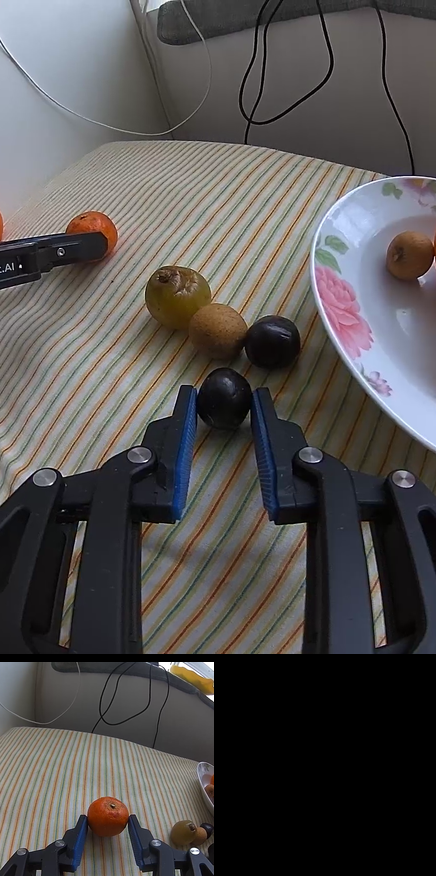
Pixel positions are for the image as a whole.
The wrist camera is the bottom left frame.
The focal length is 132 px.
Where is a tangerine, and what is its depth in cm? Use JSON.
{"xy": [107, 819], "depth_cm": 10.6}
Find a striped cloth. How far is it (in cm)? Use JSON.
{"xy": [46, 774], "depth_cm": 15.8}
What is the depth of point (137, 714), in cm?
33.3
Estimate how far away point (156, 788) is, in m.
0.19
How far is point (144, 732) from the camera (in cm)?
38.7
